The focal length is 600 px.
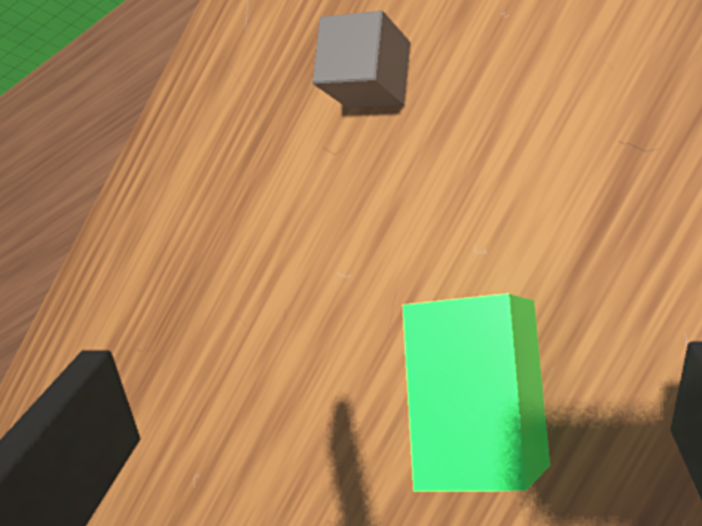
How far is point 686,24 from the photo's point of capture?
0.17 m

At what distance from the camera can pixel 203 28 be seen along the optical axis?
26.1 cm

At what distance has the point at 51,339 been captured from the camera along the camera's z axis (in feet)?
0.92

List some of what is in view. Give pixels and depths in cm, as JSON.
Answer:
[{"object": "block", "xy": [475, 394], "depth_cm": 15.4}, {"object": "cube", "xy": [362, 60], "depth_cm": 19.3}]

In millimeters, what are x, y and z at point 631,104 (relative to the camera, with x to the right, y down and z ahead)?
(86, -49, 171)

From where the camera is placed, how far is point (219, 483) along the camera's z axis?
0.23 metres

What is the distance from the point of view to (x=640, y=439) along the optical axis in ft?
0.53

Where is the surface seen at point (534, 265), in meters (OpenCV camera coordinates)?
(0.058, 0.001, 0.181)

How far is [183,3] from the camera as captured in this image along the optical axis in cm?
26.9

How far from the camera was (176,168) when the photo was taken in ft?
0.85

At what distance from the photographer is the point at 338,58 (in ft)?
0.65
